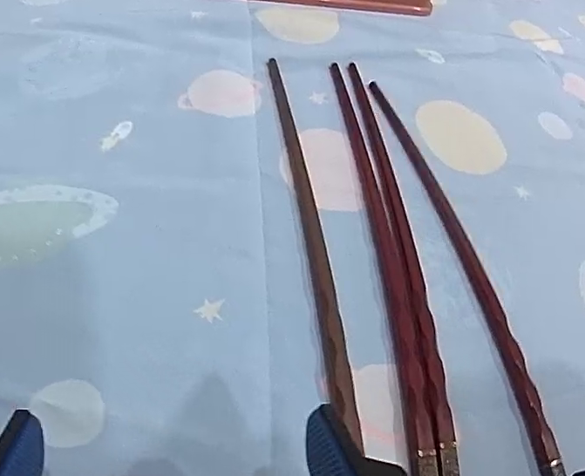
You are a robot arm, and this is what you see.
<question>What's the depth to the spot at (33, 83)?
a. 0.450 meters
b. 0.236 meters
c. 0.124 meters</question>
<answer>b</answer>
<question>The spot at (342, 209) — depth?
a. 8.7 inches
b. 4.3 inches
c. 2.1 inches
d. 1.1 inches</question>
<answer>a</answer>
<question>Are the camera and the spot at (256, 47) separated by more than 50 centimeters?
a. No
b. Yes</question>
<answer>a</answer>
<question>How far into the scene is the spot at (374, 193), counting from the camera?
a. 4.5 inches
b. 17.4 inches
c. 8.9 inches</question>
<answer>c</answer>
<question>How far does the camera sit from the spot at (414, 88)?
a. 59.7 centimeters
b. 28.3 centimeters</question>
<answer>b</answer>
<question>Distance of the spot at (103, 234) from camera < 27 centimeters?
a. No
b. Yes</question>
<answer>b</answer>
